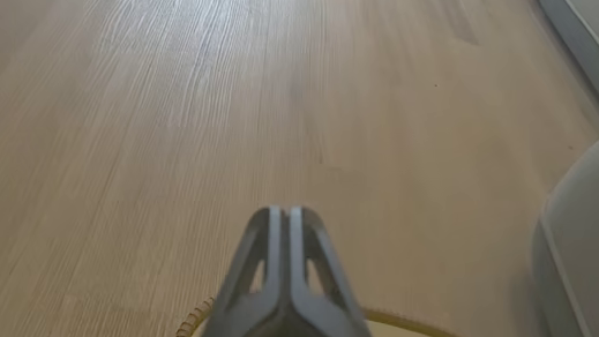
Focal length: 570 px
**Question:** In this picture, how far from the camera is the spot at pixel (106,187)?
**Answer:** around 69.6cm

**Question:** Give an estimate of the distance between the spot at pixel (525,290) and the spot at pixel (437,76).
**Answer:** around 52.9cm

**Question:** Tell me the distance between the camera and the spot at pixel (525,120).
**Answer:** around 116.7cm

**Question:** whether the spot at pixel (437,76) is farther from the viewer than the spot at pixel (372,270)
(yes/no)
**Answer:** yes

